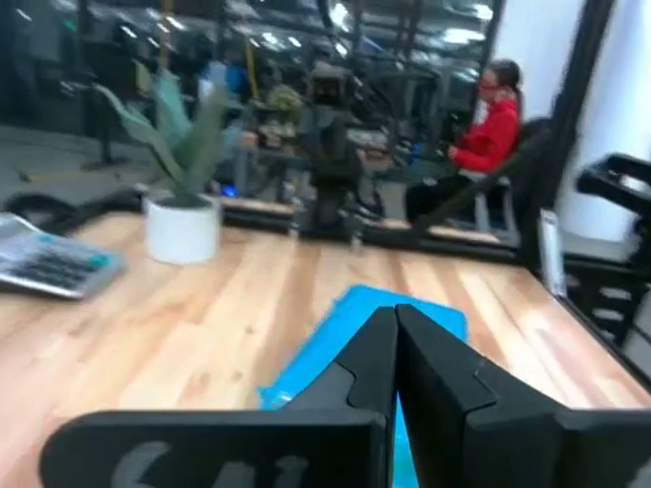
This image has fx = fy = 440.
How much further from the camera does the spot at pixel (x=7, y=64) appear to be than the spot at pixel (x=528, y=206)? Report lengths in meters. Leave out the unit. 3.556
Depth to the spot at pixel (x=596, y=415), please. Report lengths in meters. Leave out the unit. 0.034
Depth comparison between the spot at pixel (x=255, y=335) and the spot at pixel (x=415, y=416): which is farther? spot at pixel (x=255, y=335)
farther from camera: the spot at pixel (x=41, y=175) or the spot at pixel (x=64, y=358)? spot at pixel (x=41, y=175)
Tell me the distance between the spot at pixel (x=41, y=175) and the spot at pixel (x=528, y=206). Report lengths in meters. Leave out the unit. 4.764
